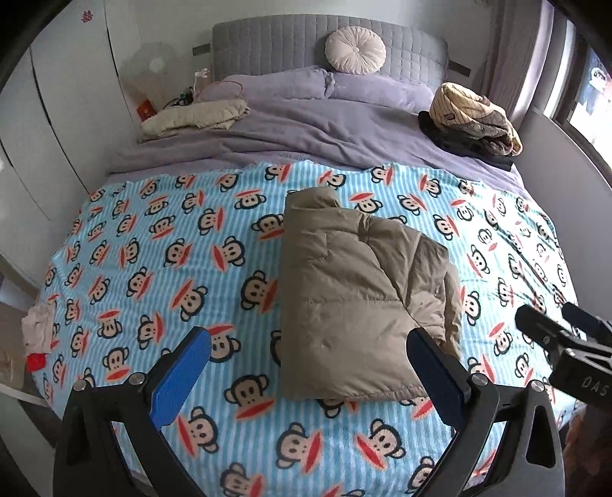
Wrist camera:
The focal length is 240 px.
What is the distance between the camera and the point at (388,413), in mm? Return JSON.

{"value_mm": 310}

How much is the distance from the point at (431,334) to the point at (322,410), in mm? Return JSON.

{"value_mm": 203}

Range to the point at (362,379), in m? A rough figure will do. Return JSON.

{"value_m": 0.26}

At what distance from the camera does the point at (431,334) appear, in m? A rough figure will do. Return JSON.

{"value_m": 0.30}

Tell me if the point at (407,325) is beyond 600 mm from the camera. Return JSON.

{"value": false}

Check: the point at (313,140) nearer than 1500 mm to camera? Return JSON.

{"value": true}

